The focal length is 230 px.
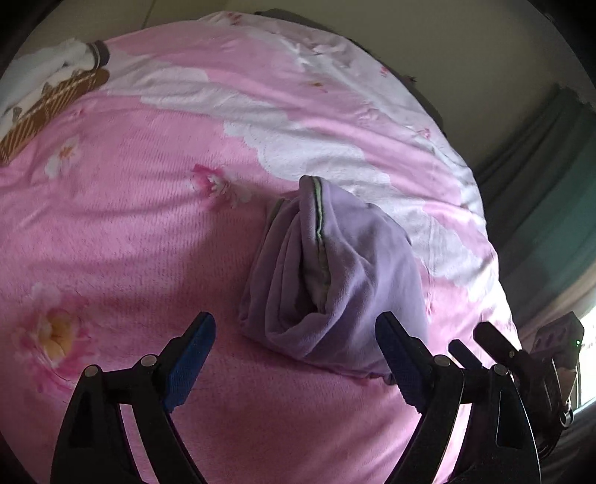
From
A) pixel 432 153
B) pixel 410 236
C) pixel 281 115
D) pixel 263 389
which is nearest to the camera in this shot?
pixel 263 389

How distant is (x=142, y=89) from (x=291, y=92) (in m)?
0.28

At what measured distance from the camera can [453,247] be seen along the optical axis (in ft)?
1.29

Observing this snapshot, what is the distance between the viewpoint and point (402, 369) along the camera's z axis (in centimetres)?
7.7

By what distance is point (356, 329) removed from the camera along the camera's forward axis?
0.14 meters

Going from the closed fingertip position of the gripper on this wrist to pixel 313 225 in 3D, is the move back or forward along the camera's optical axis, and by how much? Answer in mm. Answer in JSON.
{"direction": "forward", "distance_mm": 40}

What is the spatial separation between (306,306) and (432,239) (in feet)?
1.10

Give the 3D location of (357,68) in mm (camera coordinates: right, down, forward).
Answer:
(189, -551, 503)

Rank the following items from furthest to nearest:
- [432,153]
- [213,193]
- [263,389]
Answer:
[432,153] > [213,193] > [263,389]

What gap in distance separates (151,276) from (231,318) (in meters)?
0.07

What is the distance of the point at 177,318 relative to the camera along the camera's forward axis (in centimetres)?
13.8

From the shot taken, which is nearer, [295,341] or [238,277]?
[295,341]

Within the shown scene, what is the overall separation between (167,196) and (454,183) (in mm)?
695

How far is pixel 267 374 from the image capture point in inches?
5.79

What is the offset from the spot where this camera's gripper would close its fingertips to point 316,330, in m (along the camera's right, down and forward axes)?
(0.014, 0.013, 0.005)

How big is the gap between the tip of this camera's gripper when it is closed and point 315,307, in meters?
0.03

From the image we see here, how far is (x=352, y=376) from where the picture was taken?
7.08 inches

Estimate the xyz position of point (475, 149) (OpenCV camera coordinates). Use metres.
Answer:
(1.916, -1.097, 1.668)

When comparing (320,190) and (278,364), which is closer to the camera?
(278,364)

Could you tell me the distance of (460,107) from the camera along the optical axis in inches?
56.16

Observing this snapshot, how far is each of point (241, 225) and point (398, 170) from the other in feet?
1.09

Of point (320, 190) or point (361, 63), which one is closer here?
point (320, 190)

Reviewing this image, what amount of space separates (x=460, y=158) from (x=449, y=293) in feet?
2.40

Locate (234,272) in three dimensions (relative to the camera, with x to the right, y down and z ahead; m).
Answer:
(-0.048, 0.016, 0.180)

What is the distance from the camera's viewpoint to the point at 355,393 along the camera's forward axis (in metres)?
0.17

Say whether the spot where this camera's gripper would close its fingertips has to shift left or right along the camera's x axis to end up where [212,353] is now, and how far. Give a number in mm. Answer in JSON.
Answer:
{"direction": "left", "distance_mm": 55}

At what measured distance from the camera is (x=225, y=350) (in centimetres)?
14.3
